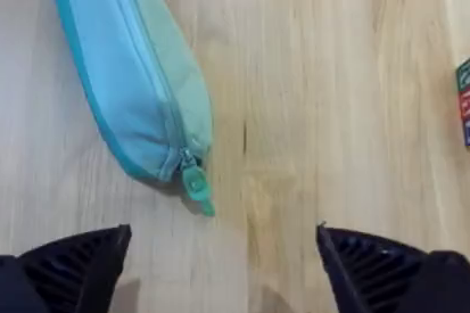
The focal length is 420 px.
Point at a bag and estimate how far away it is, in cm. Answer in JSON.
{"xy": [140, 74], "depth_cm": 26.7}
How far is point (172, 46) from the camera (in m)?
0.289
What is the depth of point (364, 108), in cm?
40.0
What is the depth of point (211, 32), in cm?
38.7
